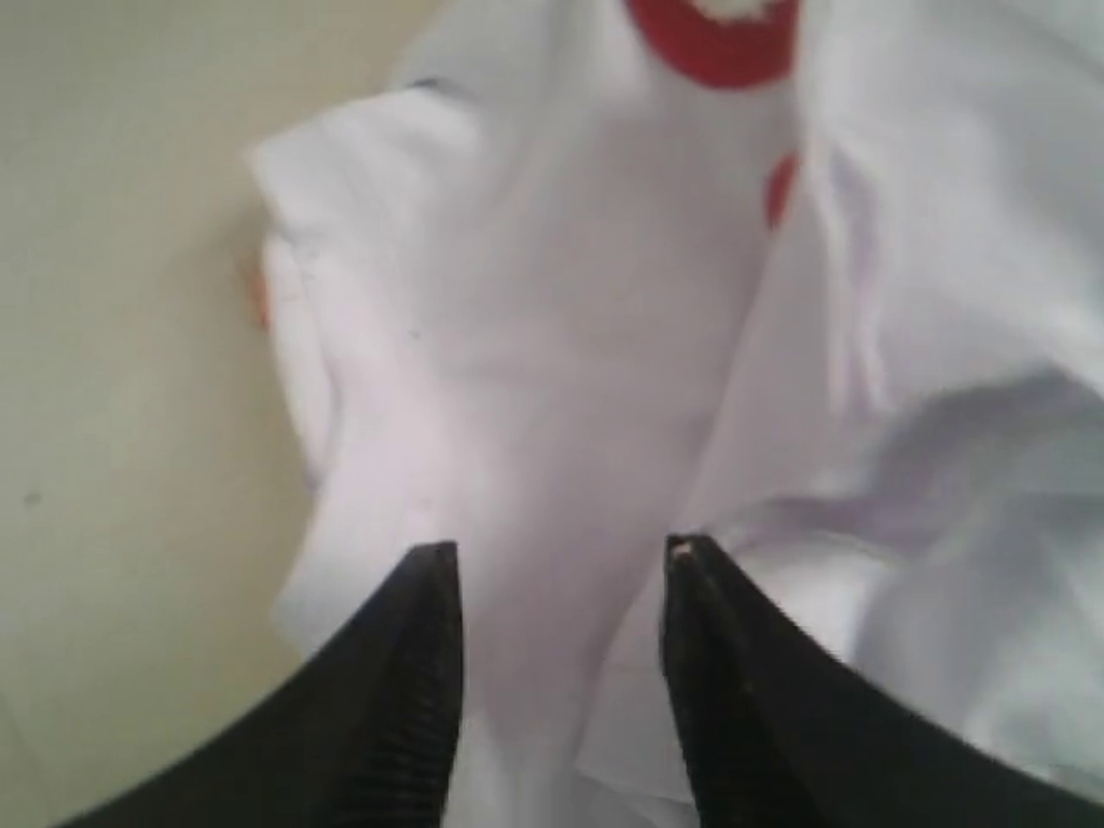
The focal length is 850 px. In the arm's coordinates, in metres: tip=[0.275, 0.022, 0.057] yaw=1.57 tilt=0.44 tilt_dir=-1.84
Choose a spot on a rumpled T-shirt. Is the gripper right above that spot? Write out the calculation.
Rumpled T-shirt: at (570, 345)
Spot straight below the gripper: (702, 437)
Gap right in the image ≈ -0.033 m
Gap up in the image ≈ 0.018 m
Image right, in the arm's axes = (cos(yaw), sin(yaw)) = (cos(1.57), sin(1.57)) = (0.001, 1.000)
Image up, in the arm's axes = (-sin(yaw), cos(yaw)) = (-1.000, 0.001)
Move = gap right · image right + gap up · image up = -0.033 · (0.001, 1.000) + 0.018 · (-1.000, 0.001) = (-0.018, -0.033) m
Target = tip + move = (0.275, 0.022) + (-0.018, -0.033) = (0.257, -0.011) m
Length of the move = √((-0.018)² + (-0.033)²) = 0.038 m
Lined up (within 0.02 m)? 0.038 ≥ 0.02, so no
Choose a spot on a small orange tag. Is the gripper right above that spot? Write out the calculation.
Small orange tag: at (259, 297)
Spot straight below the gripper: (702, 437)
Gap right in the image ≈ -0.131 m
Gap up in the image ≈ 0.023 m
Image right, in the arm's axes = (cos(yaw), sin(yaw)) = (cos(1.57), sin(1.57)) = (0.001, 1.000)
Image up, in the arm's axes = (-sin(yaw), cos(yaw)) = (-1.000, 0.001)
Move = gap right · image right + gap up · image up = -0.131 · (0.001, 1.000) + 0.023 · (-1.000, 0.001) = (-0.023, -0.131) m
Target = tip + move = (0.275, 0.022) + (-0.023, -0.131) = (0.252, -0.109) m
Length of the move = √((-0.023)² + (-0.131)²) = 0.133 m
Lined up (within 0.02 m)? 0.133 ≥ 0.02, so no
